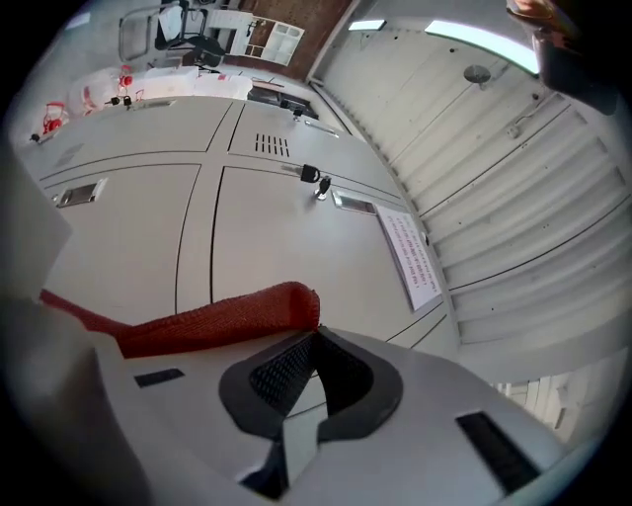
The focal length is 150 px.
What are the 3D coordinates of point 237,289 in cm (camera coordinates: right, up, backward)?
(-7.2, -3.3, -12.3)

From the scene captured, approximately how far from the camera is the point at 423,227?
1.25 metres

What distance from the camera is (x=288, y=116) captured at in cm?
31.5

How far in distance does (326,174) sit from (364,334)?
266mm

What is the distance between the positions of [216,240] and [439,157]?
1.78m

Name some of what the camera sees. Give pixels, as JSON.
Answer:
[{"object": "red cloth", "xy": [212, 321]}]

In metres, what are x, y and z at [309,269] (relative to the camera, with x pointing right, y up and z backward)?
(-0.008, -0.018, -0.164)

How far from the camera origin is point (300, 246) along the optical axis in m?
0.17

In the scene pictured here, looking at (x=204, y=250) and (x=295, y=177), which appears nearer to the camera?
(x=204, y=250)

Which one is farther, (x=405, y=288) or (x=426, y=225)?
(x=426, y=225)

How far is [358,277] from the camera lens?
0.19 metres

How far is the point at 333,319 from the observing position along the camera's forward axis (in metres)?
0.15

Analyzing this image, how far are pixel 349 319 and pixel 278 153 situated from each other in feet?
0.91

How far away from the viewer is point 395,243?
0.26 m

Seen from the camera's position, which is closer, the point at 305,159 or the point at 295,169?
the point at 295,169

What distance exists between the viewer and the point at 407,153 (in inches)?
51.53

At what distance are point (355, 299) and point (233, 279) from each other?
0.448 ft

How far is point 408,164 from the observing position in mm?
1321
